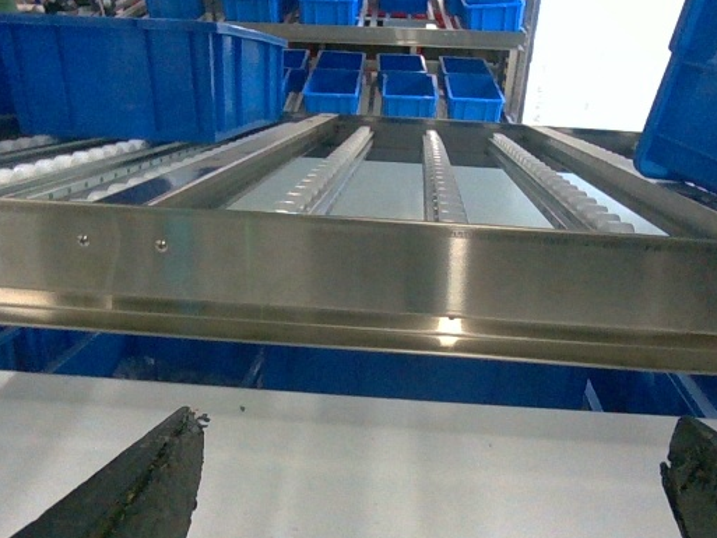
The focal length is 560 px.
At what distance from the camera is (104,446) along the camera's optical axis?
0.422m

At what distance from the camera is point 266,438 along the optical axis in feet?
1.412

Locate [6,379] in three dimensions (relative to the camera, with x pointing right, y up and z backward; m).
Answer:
(-0.305, -0.096, -0.490)

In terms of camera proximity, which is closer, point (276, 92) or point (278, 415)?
point (278, 415)

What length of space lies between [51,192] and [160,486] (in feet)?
2.208

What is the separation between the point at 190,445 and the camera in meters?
0.093

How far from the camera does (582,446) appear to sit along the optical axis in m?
0.430

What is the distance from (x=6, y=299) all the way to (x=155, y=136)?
1.799 ft

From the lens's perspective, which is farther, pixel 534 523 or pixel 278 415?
pixel 278 415

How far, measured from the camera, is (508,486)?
0.392 m

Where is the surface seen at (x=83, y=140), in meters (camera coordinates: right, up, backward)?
(-0.442, 0.206, -0.929)

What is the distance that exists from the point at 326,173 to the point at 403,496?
0.421 metres

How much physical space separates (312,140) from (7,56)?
48.3cm

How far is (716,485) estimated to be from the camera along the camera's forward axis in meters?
0.081

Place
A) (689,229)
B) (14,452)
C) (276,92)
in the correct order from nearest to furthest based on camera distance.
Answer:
(14,452), (689,229), (276,92)

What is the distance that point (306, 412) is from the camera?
17.93 inches

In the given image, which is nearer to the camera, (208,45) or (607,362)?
(607,362)

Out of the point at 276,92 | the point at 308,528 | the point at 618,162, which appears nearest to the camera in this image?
the point at 308,528

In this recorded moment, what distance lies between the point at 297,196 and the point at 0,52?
2.322 feet

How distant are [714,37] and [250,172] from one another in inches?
20.31

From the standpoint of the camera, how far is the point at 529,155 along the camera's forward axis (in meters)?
0.930

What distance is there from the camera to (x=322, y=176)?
2.197 ft

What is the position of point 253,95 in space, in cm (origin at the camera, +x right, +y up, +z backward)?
(-18.9, 31.3, -104.0)
